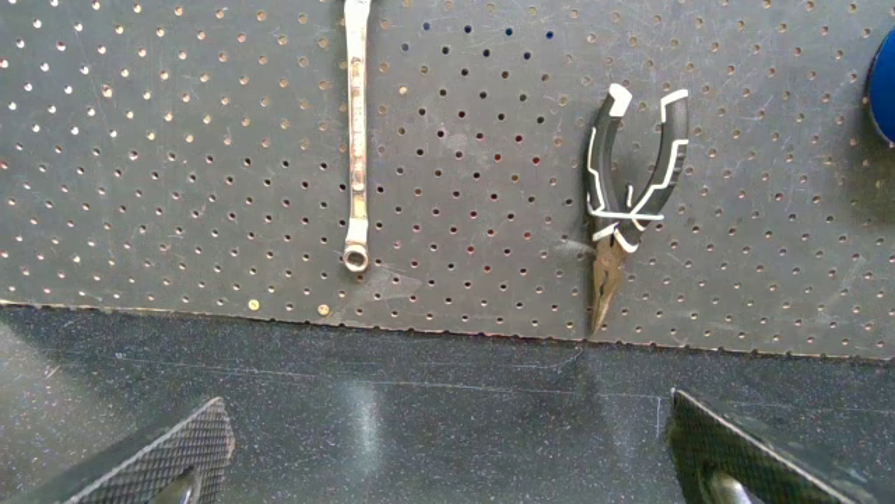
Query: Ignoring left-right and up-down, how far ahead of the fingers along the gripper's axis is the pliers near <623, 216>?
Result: Still 0.193 m.
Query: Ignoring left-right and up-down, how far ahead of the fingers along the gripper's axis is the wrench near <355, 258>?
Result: Still 0.214 m.
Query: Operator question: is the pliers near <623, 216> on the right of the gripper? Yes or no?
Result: yes
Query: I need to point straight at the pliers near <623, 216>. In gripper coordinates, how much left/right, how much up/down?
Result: Shift 0.100 m to the right and 0.029 m down.
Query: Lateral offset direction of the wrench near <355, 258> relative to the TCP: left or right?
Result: Pretty sure it's left.
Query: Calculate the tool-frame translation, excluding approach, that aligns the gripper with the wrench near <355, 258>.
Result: To center the wrench near <355, 258> on the tool axis, the gripper moves 0.073 m to the left and 0.074 m down.
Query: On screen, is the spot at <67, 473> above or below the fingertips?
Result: The spot at <67, 473> appears below the fingertips in the picture.
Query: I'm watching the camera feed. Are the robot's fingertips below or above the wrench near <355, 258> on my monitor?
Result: The robot's fingertips appear below the wrench near <355, 258> in the photo.
